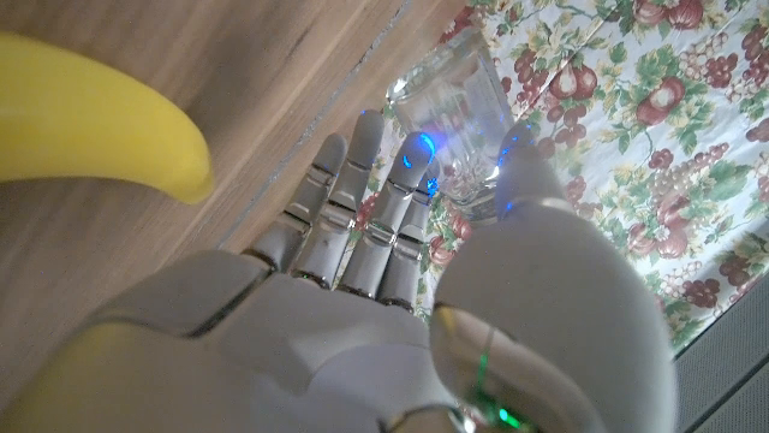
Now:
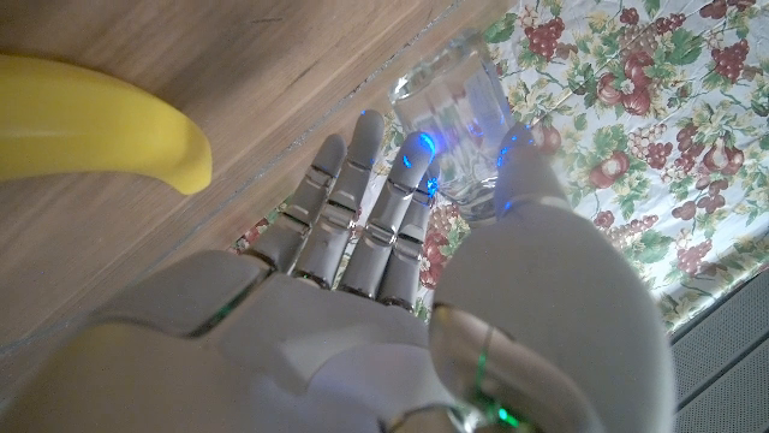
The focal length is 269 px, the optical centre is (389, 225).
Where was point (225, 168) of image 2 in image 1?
[234, 173]
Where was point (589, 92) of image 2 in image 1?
[624, 15]
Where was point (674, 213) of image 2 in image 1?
[749, 136]
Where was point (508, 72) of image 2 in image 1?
[525, 15]
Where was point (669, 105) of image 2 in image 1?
[728, 8]
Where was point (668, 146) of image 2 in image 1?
[732, 57]
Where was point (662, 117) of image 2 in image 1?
[720, 25]
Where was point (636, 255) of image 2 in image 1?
[705, 194]
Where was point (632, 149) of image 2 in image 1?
[686, 71]
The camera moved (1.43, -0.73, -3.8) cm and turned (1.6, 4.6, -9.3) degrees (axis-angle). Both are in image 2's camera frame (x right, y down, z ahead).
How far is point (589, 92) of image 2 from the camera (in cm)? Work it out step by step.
In image 1: (624, 15)
Lens distortion: small, but non-square pixels can throw off triangulation
Depth ≈ 60.5 cm
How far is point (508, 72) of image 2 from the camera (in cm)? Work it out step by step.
In image 1: (525, 15)
Lens distortion: small, but non-square pixels can throw off triangulation
Depth ≈ 59.8 cm
